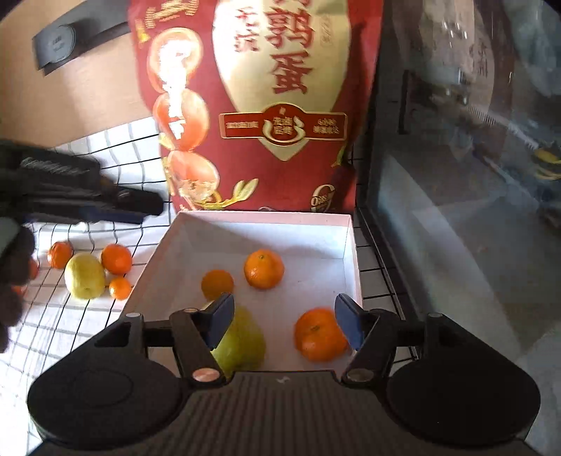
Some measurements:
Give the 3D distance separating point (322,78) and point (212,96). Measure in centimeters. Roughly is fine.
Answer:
The distance of point (322,78) from point (212,96) is about 10 cm.
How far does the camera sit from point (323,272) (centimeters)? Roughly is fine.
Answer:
Point (323,272) has a depth from the camera of 29 cm.
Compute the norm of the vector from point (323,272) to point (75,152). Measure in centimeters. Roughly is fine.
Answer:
Measured point to point, point (323,272) and point (75,152) are 46 cm apart.
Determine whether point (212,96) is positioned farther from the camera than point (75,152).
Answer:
Nope.
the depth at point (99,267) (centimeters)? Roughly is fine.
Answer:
Point (99,267) appears at a camera distance of 27 cm.
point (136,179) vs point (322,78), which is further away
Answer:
Comparing point (136,179) with point (322,78), the object at greater depth is point (136,179).
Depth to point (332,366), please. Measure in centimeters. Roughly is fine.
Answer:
Looking through the camera, point (332,366) is about 20 cm away.
